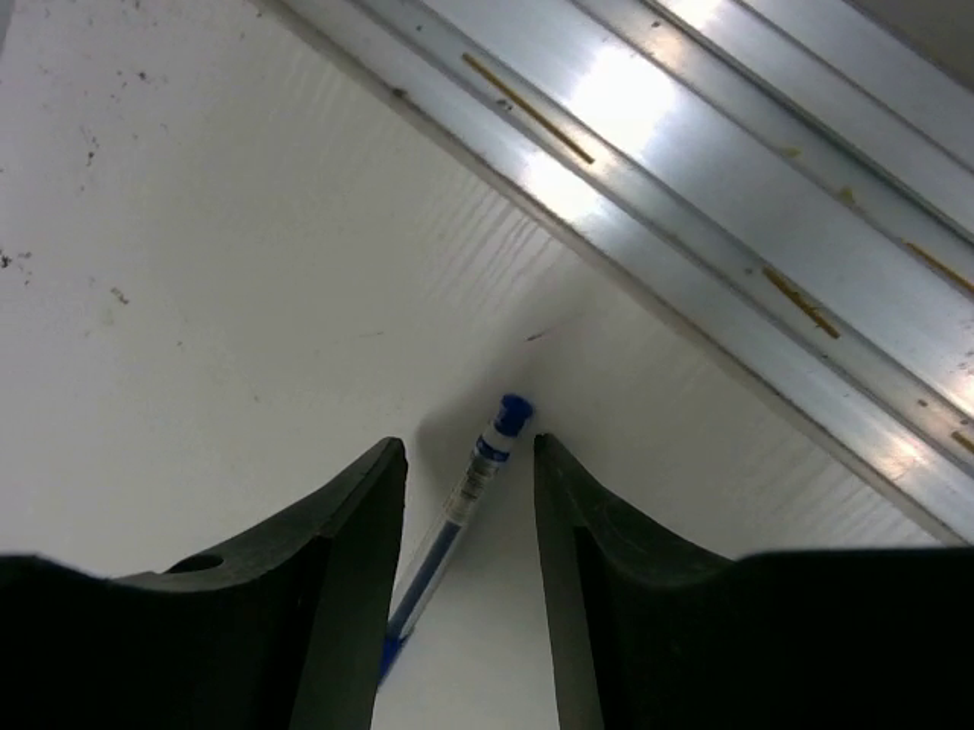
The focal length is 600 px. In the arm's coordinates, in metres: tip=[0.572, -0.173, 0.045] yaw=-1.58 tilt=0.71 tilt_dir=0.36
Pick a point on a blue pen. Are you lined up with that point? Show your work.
Blue pen: pixel (464, 508)
Spot straight below the gripper: (480, 435)
Error right in the image ≈ -0.006 m
Error up in the image ≈ -0.021 m
Image right, in the arm's axes = (cos(yaw), sin(yaw)) = (cos(-1.58), sin(-1.58)) = (-0.009, -1.000)
Image up, in the arm's axes = (-sin(yaw), cos(yaw)) = (1.000, -0.009)
Move = error right * image right + error up * image up = -0.006 * (-0.009, -1.000) + (-0.021) * (1.000, -0.009) = (-0.021, 0.006) m
Goal = tip + move = (0.572, -0.173) + (-0.021, 0.006) = (0.551, -0.167) m
Distance to move = sqrt((-0.021)^2 + 0.006^2) = 0.022 m
Lined up (within 0.02 m)? 0.022 >= 0.02, so no
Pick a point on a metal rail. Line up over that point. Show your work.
Metal rail: pixel (731, 199)
Spot straight below the gripper: (480, 435)
Error right in the image ≈ 0.058 m
Error up in the image ≈ 0.059 m
Image right, in the arm's axes = (cos(yaw), sin(yaw)) = (cos(-1.58), sin(-1.58)) = (-0.009, -1.000)
Image up, in the arm's axes = (-sin(yaw), cos(yaw)) = (1.000, -0.009)
Move = error right * image right + error up * image up = 0.058 * (-0.009, -1.000) + 0.059 * (1.000, -0.009) = (0.058, -0.059) m
Goal = tip + move = (0.572, -0.173) + (0.058, -0.059) = (0.630, -0.232) m
Distance to move = sqrt(0.058^2 + (-0.059)^2) = 0.083 m
Lined up already (within 0.02 m)? 0.083 >= 0.02, so no
